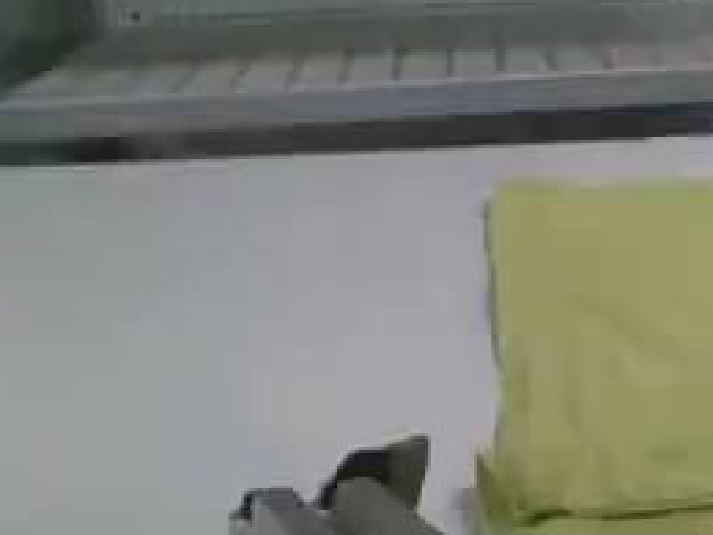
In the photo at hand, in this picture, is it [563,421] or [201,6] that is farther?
[201,6]

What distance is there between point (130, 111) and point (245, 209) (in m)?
0.528

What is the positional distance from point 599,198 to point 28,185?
0.332m

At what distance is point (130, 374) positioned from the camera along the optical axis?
0.365 m

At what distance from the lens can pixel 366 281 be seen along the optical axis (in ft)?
1.350

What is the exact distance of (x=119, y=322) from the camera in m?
0.404

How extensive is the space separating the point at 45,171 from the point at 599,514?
1.452 feet

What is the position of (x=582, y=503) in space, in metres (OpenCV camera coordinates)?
(0.066, 0.069, 0.260)

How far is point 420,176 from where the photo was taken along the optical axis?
0.525 meters

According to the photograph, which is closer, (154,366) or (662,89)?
(154,366)

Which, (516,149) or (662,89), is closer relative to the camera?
(516,149)

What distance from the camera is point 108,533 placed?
0.931 feet

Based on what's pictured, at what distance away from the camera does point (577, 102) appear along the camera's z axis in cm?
94.3

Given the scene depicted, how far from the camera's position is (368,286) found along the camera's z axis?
1.340 feet

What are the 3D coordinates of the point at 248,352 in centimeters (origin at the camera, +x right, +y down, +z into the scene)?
(-3.9, 3.3, 36.9)

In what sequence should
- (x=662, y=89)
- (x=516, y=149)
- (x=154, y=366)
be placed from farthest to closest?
(x=662, y=89) → (x=516, y=149) → (x=154, y=366)

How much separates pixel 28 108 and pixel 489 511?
85.2 centimetres

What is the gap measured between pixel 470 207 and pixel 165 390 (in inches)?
7.74

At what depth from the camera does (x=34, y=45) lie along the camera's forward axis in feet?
3.884

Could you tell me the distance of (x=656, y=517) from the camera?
25.3 cm

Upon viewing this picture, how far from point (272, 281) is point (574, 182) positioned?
179 millimetres

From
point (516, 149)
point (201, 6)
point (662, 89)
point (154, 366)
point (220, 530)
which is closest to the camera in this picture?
point (220, 530)

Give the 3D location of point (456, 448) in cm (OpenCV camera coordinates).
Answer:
(3.3, 5.8, 29.5)
